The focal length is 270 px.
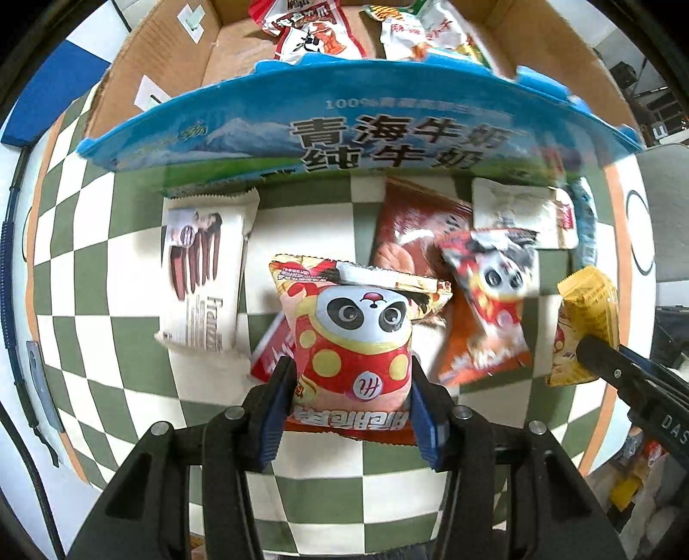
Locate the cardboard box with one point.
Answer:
(181, 73)

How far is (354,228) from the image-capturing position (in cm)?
16.2

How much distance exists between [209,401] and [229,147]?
0.165 metres

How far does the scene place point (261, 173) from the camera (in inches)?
5.64

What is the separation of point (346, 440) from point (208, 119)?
0.651 ft

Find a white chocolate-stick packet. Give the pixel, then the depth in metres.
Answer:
(202, 276), 0.160 metres

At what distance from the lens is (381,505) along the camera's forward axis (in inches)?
6.51

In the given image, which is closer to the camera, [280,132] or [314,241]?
[280,132]

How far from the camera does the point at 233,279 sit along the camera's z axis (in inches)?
6.34

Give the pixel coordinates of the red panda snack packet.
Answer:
(357, 336)

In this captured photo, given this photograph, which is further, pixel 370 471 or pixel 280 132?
pixel 370 471

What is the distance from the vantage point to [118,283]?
0.527ft

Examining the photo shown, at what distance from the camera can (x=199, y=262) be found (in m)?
0.159

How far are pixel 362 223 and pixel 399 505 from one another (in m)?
0.223

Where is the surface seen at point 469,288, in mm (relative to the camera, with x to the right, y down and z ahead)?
(78, -2, 157)

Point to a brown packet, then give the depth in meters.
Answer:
(409, 233), 0.162 meters

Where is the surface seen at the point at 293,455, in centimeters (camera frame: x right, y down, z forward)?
(-3.8, 11.9, 16.4)

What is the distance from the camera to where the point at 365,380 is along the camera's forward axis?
0.091 metres

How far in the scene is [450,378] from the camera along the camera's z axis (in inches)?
6.44

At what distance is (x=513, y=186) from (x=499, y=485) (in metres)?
0.277

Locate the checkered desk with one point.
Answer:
(86, 267)
